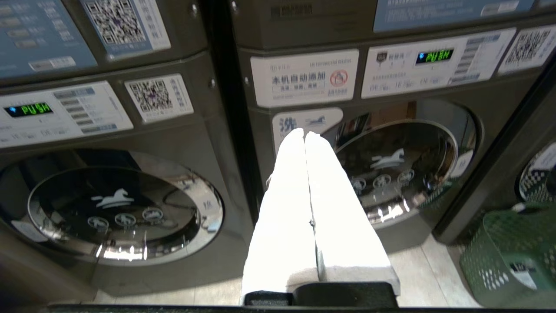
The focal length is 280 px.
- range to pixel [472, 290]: 113 centimeters
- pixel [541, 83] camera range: 69 centimeters
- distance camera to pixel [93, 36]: 43 centimeters
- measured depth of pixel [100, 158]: 63 centimeters
